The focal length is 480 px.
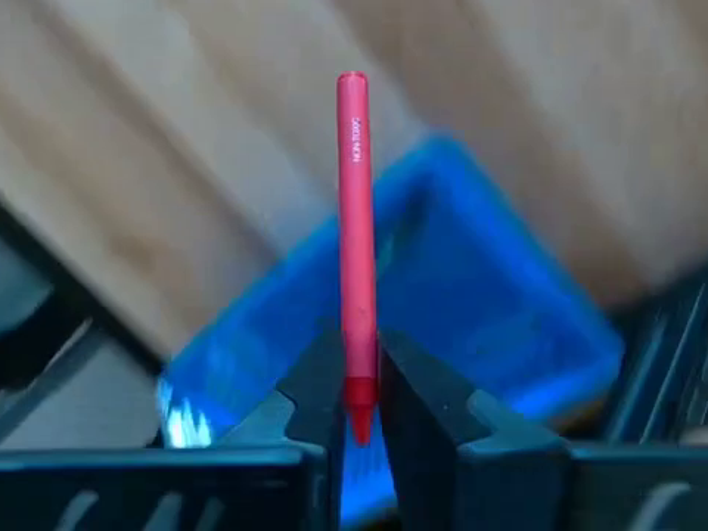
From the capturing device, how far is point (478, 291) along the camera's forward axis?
0.752 ft

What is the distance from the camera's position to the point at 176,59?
20.1 centimetres

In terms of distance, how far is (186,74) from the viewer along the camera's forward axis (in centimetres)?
20.4

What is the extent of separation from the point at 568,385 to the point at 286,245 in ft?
0.47

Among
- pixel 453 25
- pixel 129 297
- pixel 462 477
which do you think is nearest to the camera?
pixel 462 477

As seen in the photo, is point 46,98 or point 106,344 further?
point 106,344

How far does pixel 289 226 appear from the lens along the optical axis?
0.23 metres

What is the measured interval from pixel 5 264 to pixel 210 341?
141 mm

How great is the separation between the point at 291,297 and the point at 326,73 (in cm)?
10.4

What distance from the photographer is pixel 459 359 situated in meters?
0.24

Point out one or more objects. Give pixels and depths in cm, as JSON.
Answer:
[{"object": "red crayon", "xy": [354, 235], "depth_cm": 10.4}]

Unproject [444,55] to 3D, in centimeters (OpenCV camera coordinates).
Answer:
(3.6, -8.5, 19.7)

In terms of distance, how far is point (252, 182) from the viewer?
0.730 feet

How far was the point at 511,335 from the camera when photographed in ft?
0.76

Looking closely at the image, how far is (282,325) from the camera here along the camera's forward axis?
0.799 ft

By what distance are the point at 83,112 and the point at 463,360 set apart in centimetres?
21.6

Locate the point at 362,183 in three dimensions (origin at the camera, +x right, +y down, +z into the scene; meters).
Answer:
(0.002, -0.018, 0.106)

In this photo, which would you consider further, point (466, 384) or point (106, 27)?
point (106, 27)
